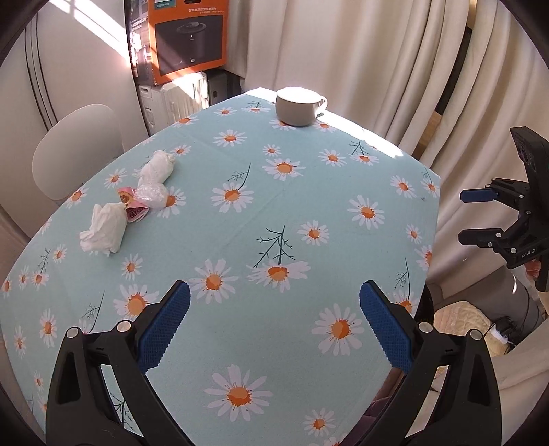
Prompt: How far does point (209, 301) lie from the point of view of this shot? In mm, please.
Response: ~216 millimeters

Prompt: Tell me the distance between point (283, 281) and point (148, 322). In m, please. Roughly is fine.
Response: ~0.18 meters

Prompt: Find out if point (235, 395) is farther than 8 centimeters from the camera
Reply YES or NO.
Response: YES

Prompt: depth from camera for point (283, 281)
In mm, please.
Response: ~238 millimeters

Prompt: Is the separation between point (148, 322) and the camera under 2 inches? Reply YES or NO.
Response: NO

